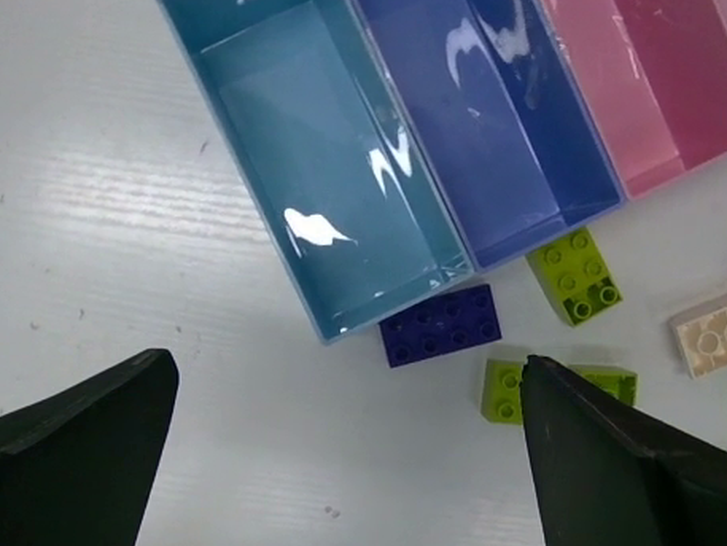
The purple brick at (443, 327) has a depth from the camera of 13.1 in.
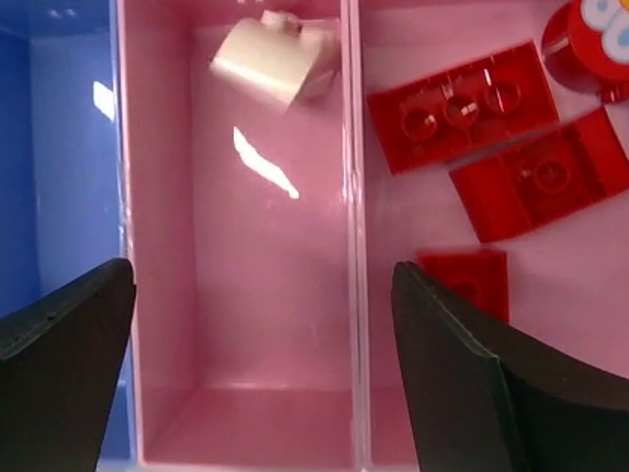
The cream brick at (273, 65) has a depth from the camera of 7.9 in.
